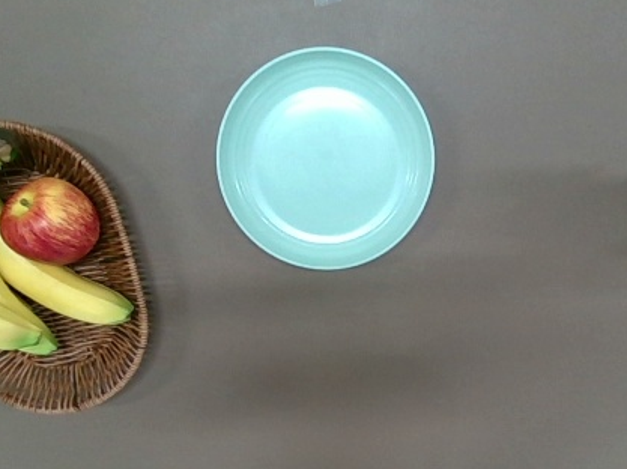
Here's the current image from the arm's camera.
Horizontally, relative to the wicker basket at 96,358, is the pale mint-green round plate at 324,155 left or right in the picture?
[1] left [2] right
2
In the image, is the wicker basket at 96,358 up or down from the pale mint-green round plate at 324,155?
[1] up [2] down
2
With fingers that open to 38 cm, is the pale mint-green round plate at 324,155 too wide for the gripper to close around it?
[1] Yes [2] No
2
